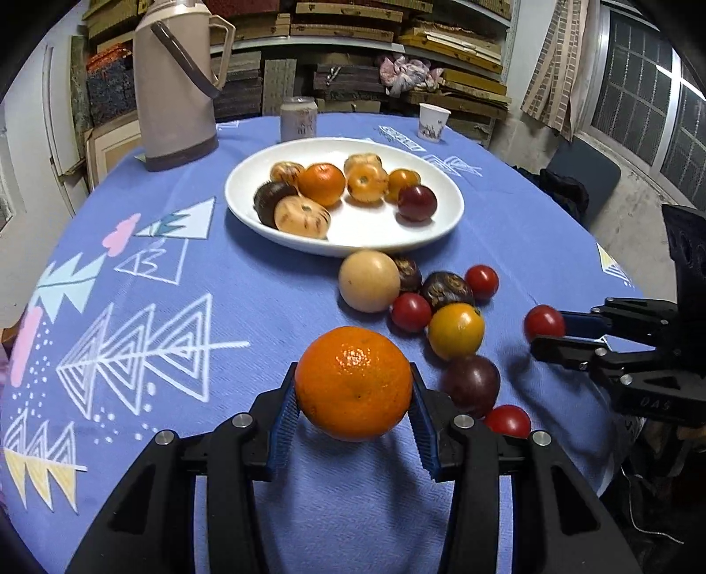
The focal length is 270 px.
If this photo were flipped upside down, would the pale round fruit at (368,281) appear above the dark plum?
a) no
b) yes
a) no
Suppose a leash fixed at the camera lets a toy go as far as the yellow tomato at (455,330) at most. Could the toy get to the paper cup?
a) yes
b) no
b) no
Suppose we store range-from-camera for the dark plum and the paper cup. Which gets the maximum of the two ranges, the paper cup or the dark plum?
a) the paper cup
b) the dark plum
a) the paper cup
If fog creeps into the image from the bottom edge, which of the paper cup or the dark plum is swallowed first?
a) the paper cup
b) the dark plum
b) the dark plum
